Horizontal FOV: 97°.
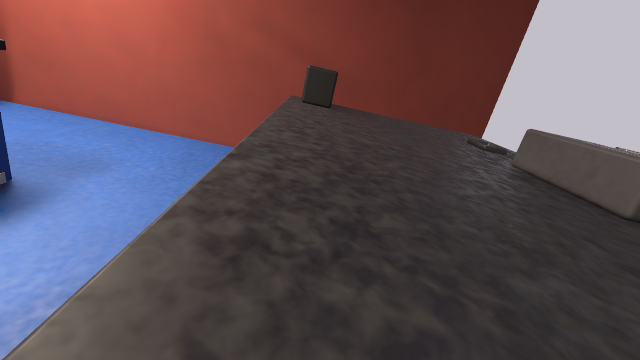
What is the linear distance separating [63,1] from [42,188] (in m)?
2.540

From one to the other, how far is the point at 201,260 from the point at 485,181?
3.307ft

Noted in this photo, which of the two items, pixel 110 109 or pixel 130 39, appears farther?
pixel 110 109

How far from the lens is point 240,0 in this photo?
125.54 inches

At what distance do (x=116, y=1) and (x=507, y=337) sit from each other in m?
4.359

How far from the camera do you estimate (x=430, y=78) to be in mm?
3504

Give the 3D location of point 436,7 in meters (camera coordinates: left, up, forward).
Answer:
(-1.322, 1.958, 3.236)

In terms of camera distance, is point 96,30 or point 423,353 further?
point 96,30

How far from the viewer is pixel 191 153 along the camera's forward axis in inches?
127.38

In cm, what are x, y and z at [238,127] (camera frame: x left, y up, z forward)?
(105.4, 67.9, 368.7)

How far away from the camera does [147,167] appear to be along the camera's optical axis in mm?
2652

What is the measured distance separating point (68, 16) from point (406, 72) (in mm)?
3944

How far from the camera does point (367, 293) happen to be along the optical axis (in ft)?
1.120

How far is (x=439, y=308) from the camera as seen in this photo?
34.4 centimetres

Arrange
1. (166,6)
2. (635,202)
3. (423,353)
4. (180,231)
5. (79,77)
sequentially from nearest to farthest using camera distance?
(423,353) → (180,231) → (635,202) → (166,6) → (79,77)

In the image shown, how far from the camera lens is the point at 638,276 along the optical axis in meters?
0.551

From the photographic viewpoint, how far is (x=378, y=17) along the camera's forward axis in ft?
10.709

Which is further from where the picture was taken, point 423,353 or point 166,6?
point 166,6

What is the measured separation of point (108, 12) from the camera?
3214mm

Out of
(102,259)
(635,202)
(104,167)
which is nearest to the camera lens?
(635,202)

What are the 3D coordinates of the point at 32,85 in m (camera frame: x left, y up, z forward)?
(3.507, 1.153, 3.477)

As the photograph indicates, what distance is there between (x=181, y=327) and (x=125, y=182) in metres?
2.519

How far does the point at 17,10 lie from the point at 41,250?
11.332 ft
